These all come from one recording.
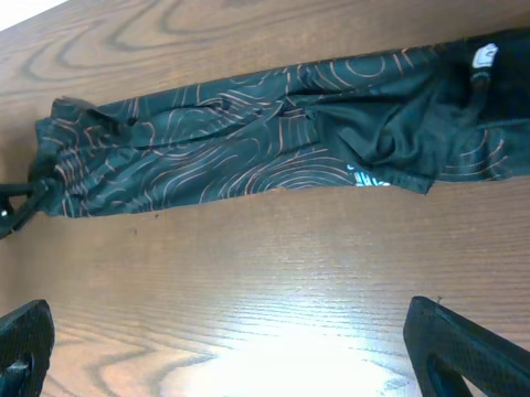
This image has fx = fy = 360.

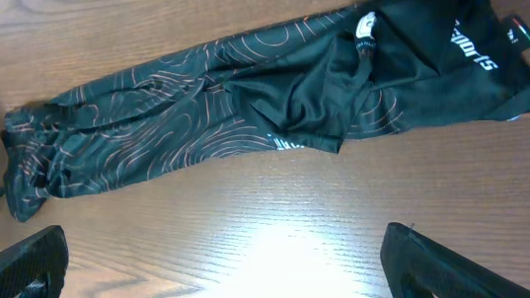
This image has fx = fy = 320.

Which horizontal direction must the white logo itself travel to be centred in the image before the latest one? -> Left
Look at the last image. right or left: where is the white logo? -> Right
